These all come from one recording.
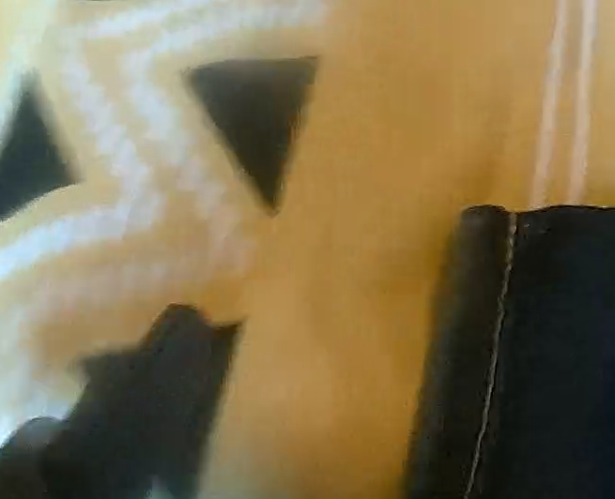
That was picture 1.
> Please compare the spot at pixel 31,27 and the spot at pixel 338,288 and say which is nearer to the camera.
The spot at pixel 338,288.
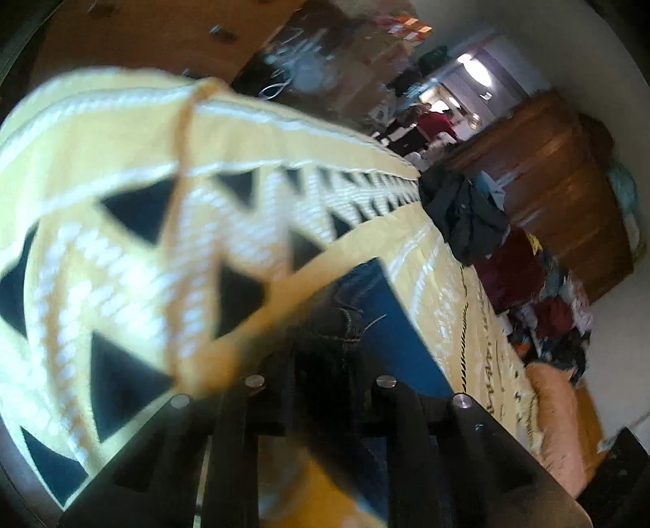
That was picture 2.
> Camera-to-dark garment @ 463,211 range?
76.3 cm.
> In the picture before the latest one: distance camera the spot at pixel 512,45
13.5 cm.
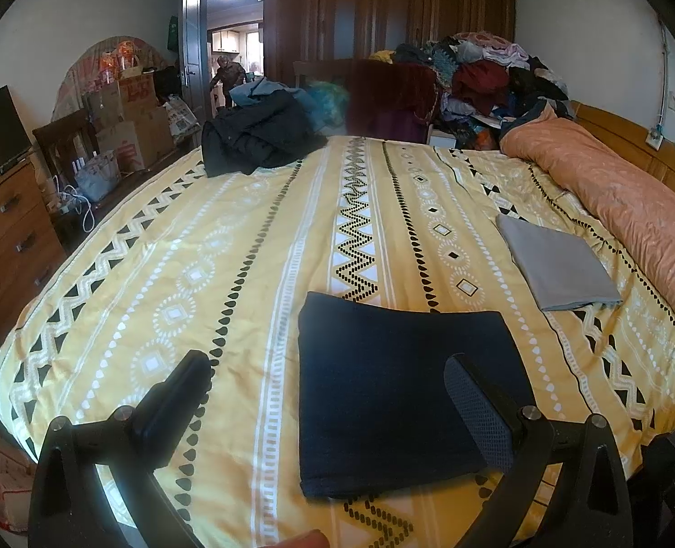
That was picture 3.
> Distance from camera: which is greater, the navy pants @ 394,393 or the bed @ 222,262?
The bed.
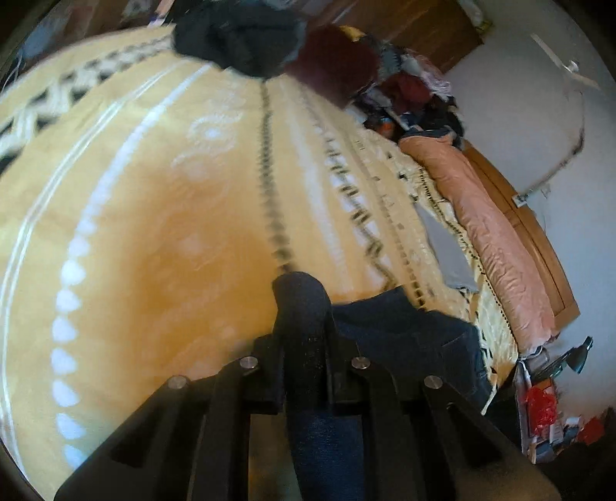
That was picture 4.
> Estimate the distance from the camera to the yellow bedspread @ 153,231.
15.6 cm.
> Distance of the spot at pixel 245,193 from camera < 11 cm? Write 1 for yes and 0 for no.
0
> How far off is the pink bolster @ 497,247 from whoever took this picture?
89.0 cm.
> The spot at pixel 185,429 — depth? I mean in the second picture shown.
5.5 cm.
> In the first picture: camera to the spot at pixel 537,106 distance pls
12.7 cm.
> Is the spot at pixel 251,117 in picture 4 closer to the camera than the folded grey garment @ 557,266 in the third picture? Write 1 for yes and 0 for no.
1
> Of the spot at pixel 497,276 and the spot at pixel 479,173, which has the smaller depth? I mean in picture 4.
The spot at pixel 497,276.
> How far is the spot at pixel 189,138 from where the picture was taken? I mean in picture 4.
24.0 cm.
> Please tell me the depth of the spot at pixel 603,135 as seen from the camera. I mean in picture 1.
12.4 cm.
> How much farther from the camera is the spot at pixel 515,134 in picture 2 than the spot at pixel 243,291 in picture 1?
141.3 cm.
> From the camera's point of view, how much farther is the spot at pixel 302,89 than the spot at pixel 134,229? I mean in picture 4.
72.9 cm.
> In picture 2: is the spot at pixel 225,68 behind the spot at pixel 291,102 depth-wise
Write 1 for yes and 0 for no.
0
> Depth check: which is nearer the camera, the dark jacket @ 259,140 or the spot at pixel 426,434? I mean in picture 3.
The spot at pixel 426,434.
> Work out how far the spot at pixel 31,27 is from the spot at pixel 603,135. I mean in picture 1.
15.4 cm.
